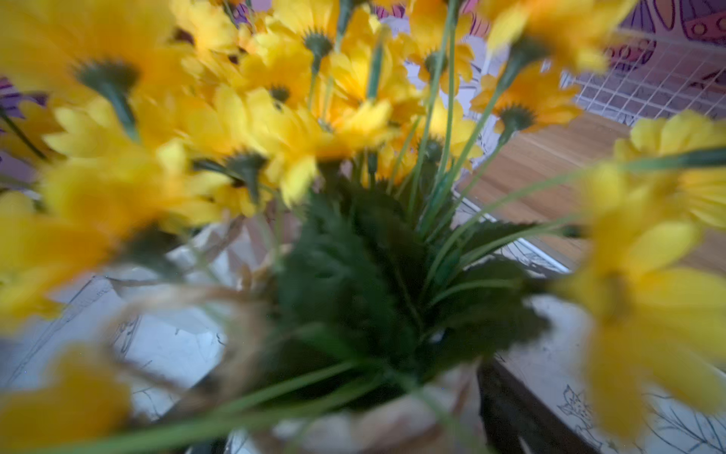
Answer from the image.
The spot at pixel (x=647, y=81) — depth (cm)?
Approx. 34.2cm.
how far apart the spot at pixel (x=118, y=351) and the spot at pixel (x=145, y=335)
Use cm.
Approx. 1.7cm.
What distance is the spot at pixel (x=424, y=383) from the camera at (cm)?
Approx. 6.5cm.
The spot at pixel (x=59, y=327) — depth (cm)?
Approx. 18.8cm.
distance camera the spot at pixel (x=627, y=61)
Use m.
Approx. 0.366m.
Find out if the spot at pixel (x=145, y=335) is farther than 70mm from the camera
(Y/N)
Y.
